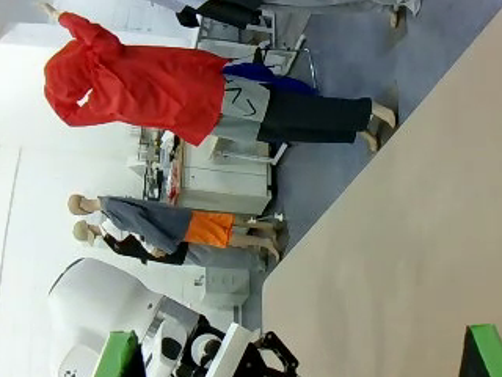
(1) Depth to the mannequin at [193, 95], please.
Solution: About 254.4 centimeters
